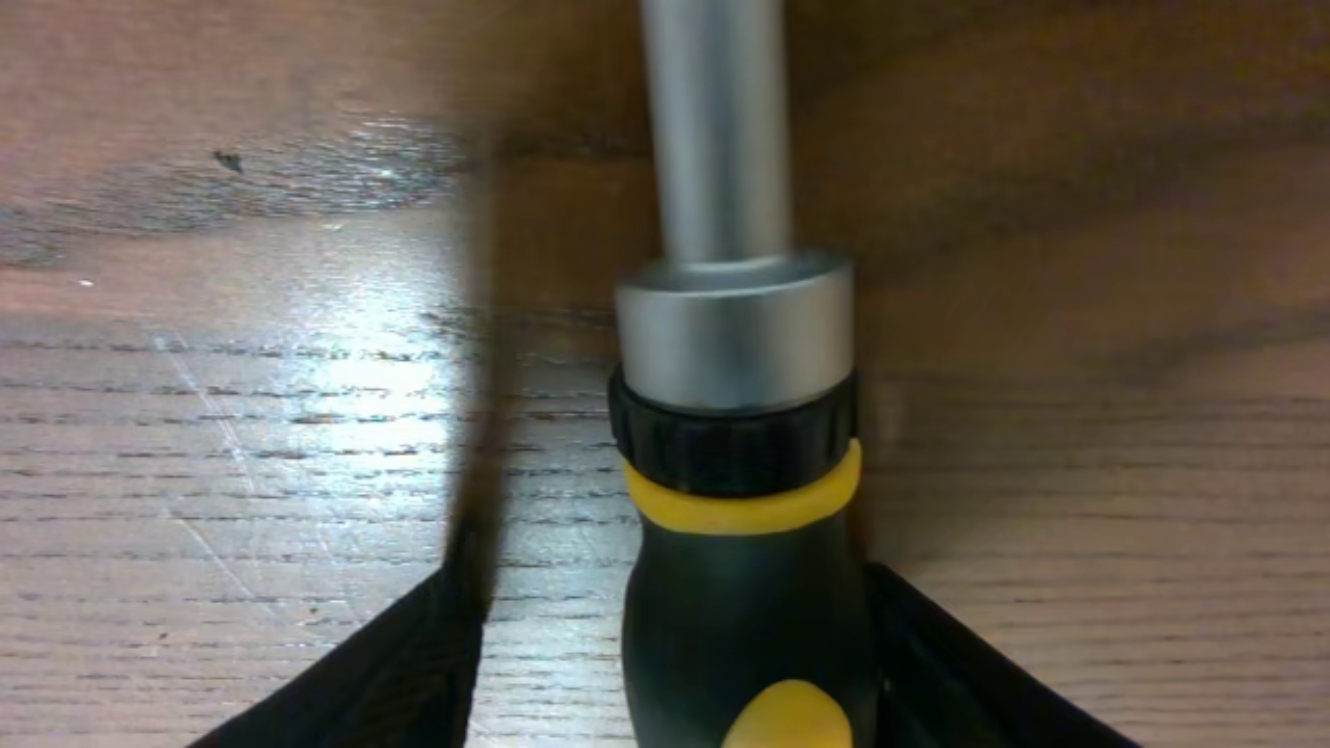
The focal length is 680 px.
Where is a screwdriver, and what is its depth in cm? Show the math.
Position in the image: (751, 668)
Edge pixels: (612, 381), (853, 369)
Size in the image = √((853 − 612)² + (381 − 369)²) = 241 px
Real size ≈ 2.3 cm
Distance from the camera = focal length × real size / size in the image = 680 × 2.3 / 241 = 6.5 cm
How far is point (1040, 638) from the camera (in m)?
0.102
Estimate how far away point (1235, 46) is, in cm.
6.6
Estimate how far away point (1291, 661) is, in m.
0.106
